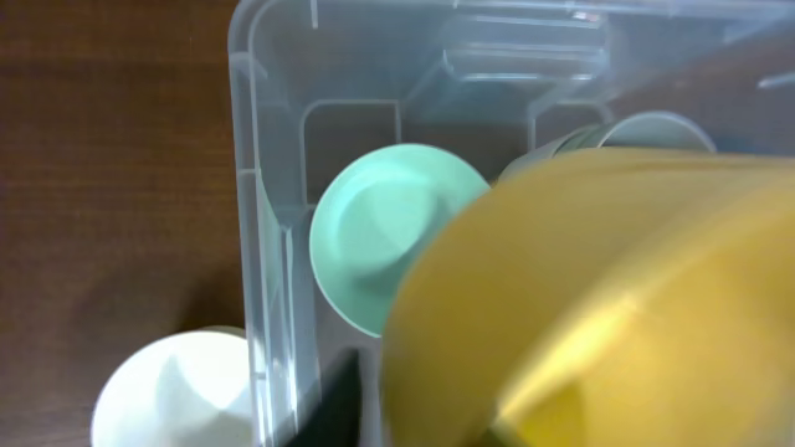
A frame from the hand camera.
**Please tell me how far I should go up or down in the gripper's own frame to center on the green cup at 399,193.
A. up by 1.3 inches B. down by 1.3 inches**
B

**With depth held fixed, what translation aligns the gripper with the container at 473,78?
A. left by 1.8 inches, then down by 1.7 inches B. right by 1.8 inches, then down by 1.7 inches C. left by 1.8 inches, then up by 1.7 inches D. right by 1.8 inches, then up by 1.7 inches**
D

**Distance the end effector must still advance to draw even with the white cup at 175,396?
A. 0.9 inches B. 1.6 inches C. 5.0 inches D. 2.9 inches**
C

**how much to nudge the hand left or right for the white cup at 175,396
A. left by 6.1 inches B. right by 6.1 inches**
A

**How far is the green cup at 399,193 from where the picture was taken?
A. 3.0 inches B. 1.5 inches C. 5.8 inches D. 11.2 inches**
D

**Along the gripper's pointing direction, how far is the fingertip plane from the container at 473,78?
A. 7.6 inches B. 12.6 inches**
A

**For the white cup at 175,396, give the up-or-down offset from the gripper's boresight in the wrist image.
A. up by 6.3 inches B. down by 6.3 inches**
B

